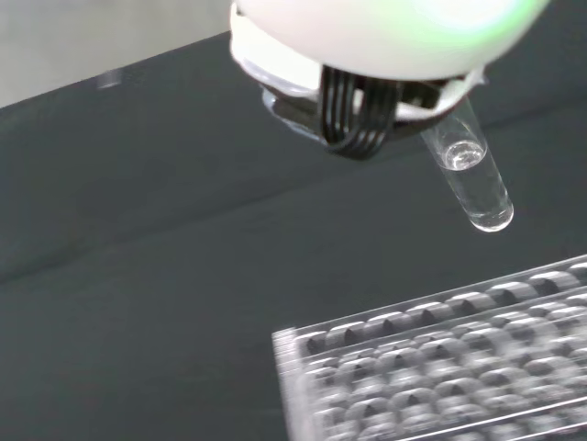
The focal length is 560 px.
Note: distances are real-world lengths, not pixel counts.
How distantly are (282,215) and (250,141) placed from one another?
11.7cm

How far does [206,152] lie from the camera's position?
0.594 m

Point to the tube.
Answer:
(472,175)

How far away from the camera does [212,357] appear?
429 millimetres

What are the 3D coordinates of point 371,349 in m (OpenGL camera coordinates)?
(0.053, -0.091, -0.398)

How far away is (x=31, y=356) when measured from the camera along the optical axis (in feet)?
1.565

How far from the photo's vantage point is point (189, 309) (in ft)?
1.528

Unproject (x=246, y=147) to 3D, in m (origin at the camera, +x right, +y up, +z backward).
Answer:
(-0.052, 0.077, -0.583)

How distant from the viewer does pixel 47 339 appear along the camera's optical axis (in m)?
0.484

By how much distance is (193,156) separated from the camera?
1.952 feet

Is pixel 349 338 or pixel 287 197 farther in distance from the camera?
pixel 287 197

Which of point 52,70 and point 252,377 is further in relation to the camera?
point 52,70

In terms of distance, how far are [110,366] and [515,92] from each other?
43.5cm

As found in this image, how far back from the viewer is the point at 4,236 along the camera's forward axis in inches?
23.18

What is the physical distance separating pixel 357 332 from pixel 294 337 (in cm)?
4.7

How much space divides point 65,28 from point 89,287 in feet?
2.287

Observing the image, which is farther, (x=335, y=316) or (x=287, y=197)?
(x=287, y=197)

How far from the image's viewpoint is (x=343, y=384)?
387 millimetres
